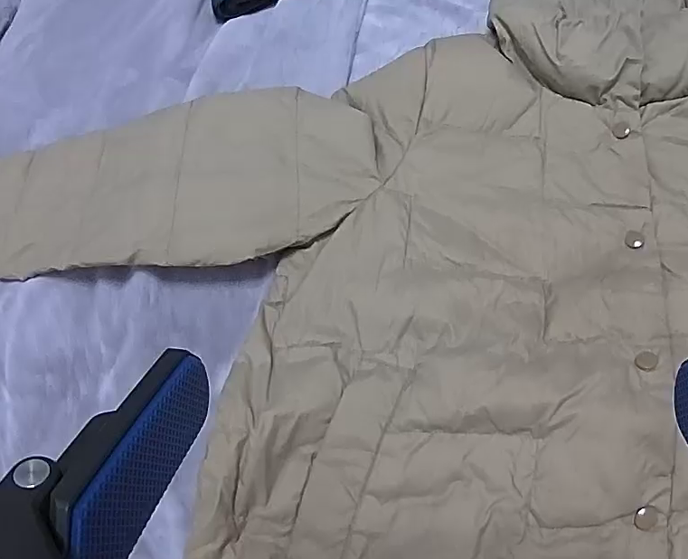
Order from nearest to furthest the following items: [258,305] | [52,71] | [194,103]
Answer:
[258,305], [194,103], [52,71]

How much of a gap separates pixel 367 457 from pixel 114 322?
0.754ft

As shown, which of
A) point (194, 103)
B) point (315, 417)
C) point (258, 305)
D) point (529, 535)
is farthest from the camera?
point (194, 103)

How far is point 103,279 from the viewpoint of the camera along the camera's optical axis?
0.448 metres

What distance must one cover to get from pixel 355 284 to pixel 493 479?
0.166m

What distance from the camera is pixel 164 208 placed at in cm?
44.0

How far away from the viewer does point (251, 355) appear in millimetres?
394

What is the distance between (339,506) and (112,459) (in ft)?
0.928

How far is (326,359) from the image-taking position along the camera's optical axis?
383 mm

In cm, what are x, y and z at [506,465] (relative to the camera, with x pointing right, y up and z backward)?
(9.5, -11.6, -32.1)

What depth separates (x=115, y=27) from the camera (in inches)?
22.92

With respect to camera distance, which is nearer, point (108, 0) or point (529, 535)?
point (529, 535)

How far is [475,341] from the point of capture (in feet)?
1.187

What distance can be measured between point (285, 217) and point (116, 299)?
0.160 meters

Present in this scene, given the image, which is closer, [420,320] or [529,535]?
[529,535]

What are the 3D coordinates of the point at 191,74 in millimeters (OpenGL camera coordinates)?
(-162, 202, -533)

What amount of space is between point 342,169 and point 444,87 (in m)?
0.116

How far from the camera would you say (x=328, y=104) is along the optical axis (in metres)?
0.471

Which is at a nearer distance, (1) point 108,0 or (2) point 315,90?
(2) point 315,90

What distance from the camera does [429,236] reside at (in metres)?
0.410

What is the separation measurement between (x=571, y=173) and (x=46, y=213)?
471 millimetres

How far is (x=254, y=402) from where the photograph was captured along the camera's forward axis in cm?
37.0

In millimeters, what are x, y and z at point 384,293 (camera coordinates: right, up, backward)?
(28, -10, -394)
